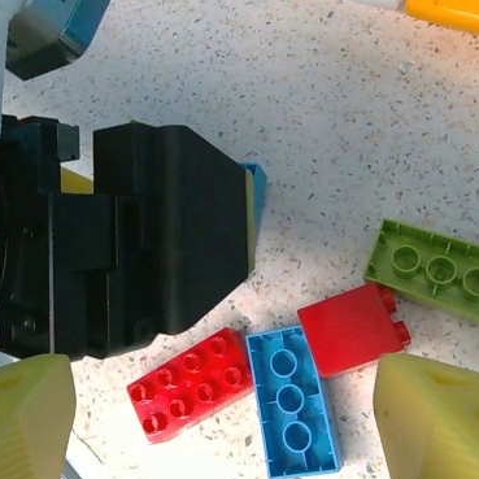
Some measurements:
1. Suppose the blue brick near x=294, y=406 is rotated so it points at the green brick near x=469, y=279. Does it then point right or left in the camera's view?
right
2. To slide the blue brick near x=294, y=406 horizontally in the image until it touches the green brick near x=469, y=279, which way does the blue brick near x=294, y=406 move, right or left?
right
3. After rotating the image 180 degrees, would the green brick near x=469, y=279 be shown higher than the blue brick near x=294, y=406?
no
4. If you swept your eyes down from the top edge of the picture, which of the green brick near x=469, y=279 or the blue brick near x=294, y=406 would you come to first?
the green brick
